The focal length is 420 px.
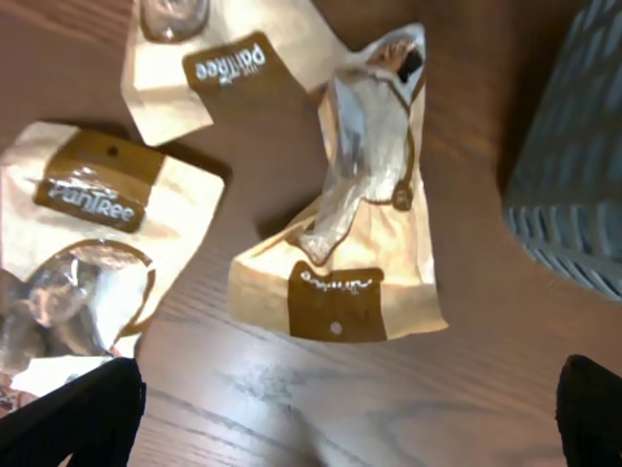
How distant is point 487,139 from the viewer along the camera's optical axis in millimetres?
319

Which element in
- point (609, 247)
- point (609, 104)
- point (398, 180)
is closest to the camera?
point (609, 247)

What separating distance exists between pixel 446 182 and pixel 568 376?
0.25m

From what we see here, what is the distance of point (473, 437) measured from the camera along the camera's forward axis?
0.33 m

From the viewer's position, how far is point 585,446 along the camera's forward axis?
8.3 centimetres

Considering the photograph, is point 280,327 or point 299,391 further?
point 299,391

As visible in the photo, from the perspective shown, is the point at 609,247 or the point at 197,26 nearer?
the point at 609,247

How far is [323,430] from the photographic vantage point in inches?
13.22

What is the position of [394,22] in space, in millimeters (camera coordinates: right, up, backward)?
(64, 161, -318)

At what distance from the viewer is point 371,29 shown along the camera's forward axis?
1.044 ft

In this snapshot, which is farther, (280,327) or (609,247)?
(280,327)

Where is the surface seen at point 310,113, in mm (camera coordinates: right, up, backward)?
(0, 92, -323)

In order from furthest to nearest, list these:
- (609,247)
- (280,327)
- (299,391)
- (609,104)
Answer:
1. (299,391)
2. (280,327)
3. (609,104)
4. (609,247)

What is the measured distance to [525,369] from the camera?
0.33 meters

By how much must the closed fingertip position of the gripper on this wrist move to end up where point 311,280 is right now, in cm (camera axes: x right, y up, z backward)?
(-0.3, 0.1, -20.3)

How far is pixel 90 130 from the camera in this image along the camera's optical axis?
0.31m

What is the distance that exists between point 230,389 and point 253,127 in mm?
206

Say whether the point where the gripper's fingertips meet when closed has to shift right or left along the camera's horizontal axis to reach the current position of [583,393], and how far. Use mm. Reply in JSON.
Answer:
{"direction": "right", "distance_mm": 53}

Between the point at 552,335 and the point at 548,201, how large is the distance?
0.497 ft

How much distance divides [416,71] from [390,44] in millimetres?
27

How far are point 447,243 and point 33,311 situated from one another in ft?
0.97

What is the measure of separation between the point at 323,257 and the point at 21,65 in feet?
0.90

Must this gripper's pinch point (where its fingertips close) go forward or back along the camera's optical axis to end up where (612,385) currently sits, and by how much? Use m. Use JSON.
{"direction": "back", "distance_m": 0.018}

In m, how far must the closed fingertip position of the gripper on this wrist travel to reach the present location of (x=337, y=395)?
0.26

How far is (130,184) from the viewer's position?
0.30m

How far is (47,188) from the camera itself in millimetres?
290

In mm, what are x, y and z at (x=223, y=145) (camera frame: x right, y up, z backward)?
(-67, 67, -326)
